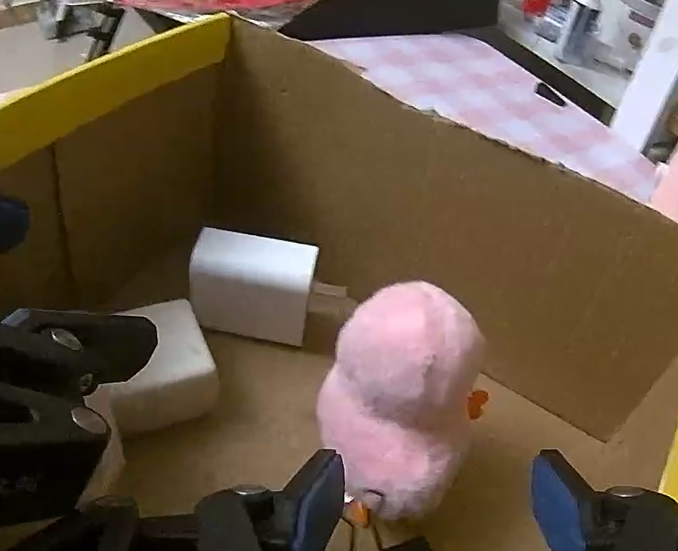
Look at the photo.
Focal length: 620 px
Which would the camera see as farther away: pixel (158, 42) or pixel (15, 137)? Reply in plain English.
Comparing how far pixel (158, 42) and pixel (15, 137) are from the camera, the farther is pixel (158, 42).

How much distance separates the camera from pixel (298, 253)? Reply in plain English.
From the viewpoint of this photo, pixel (298, 253) is 25.7 cm away.

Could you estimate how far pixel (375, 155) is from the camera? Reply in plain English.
Seen from the camera, pixel (375, 155) lies at a depth of 25.0 cm.

